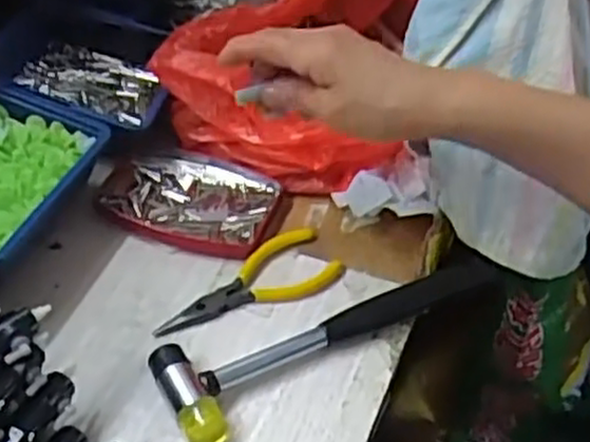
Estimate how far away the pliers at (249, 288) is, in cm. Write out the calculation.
Opposite edges: (154, 332), (339, 278)
Physical size across the view ≈ 12.4 cm
Size in the image = √((339 − 154)² + (332 − 278)²) = 193 px
Focal length ≈ 780 px
Distance from the camera = focal length × physical size ÷ size in the image = 780 × 12.4 ÷ 193 = 50.1 cm
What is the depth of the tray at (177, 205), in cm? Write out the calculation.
Opposite edges: (108, 175), (268, 228)
Physical size across the view ≈ 11.9 cm
Size in the image = √((268 − 108)² + (228 − 175)²) = 169 px
Distance from the camera = focal length × physical size ÷ size in the image = 780 × 11.9 ÷ 169 = 54.9 cm
